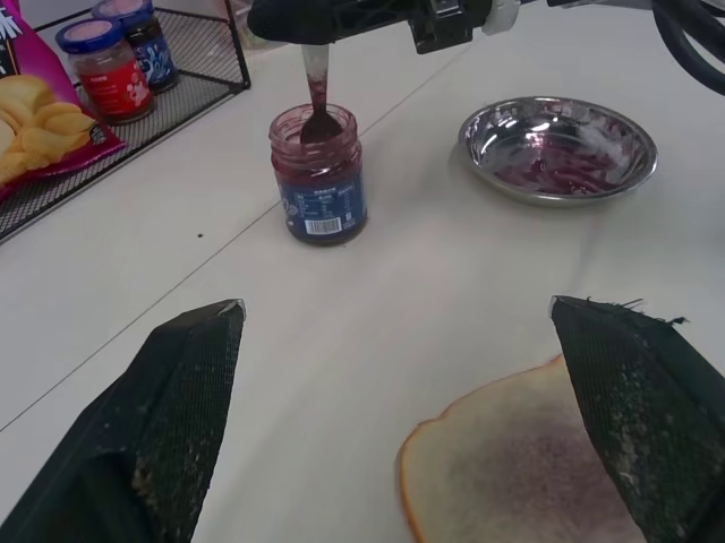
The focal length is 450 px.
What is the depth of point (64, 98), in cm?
35.2
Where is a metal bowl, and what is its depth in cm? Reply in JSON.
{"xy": [549, 152], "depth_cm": 35.3}
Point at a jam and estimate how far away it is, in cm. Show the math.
Pixel: (318, 174)
Opposite edges: (276, 178), (361, 170)
Size in pixels = √((361 - 276)² + (178 - 170)²) = 85 px
Actual size ≈ 5.2 cm
Distance = focal length × actual size / size in pixels = 450 × 5.2 / 85 = 27.5 cm
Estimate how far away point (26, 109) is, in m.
0.329
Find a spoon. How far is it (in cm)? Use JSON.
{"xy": [321, 127], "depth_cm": 25.9}
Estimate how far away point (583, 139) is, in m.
0.354
